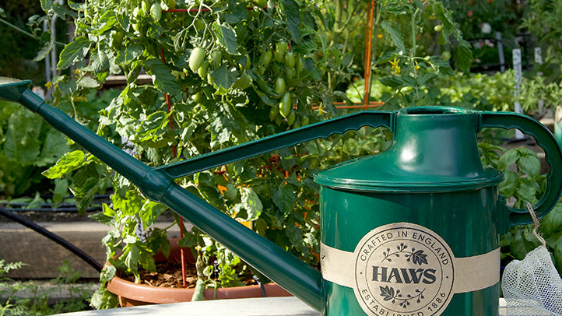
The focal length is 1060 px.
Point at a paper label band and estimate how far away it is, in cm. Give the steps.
Position in the image: (407, 274)
Opposite edges: (321, 271), (497, 277)
Span in the image = √((497 - 321)² + (277 - 271)²) = 176 px
Real span ≈ 18.1 cm
Depth = focal length × real span / span in the image = 1060 × 18.1 / 176 = 109.0 cm
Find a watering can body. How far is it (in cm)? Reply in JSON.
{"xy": [413, 241], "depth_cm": 108.1}
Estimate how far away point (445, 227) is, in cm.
108.6
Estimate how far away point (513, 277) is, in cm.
123.7
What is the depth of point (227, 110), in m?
1.433
